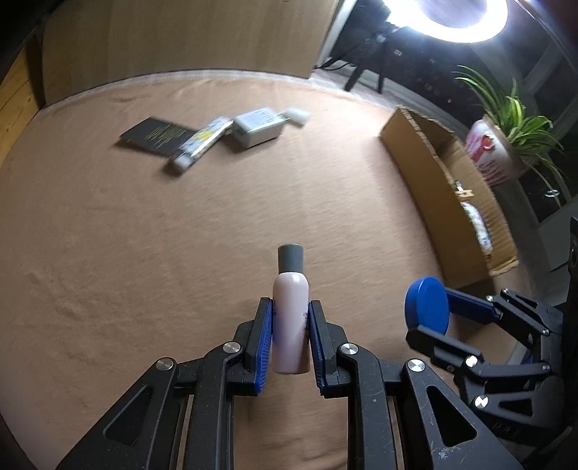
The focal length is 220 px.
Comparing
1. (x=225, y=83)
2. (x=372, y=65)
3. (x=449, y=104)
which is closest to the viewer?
(x=225, y=83)

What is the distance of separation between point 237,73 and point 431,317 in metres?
0.416

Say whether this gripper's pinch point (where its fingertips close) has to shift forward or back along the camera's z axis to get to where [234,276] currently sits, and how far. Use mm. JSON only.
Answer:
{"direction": "forward", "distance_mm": 22}

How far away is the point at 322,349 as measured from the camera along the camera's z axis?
79mm

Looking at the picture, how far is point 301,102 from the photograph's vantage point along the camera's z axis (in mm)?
274

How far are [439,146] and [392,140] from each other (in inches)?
6.00

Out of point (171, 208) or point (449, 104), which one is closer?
point (171, 208)

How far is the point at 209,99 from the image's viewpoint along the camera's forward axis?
22.8 cm

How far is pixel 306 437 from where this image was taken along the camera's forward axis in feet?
0.378

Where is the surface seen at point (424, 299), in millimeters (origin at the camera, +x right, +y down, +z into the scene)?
(90, 35, 127)

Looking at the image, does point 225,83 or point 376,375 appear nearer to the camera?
point 376,375

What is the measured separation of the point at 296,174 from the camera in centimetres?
20.8

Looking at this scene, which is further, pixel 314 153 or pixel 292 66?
pixel 292 66

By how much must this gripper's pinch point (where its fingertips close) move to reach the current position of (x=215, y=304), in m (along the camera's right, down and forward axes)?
(-0.050, 0.004, 0.010)

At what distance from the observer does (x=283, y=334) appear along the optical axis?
4.22 inches

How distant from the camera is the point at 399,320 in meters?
0.174

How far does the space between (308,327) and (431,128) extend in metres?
0.378

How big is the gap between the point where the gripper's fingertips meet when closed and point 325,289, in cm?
4.6

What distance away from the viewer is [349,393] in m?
0.065

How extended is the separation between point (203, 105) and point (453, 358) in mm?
340

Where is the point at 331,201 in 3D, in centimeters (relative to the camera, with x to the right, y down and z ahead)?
(3.9, -4.3, 20.6)

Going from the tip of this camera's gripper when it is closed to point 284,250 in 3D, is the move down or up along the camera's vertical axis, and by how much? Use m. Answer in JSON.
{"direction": "up", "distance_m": 0.033}

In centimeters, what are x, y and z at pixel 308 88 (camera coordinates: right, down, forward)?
(3.1, -26.5, 30.3)

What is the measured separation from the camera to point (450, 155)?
31.1 centimetres

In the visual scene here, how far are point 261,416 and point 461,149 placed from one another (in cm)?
47.3

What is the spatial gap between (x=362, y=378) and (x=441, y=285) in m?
0.120

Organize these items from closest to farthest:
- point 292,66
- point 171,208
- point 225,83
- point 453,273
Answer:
1. point 171,208
2. point 453,273
3. point 225,83
4. point 292,66
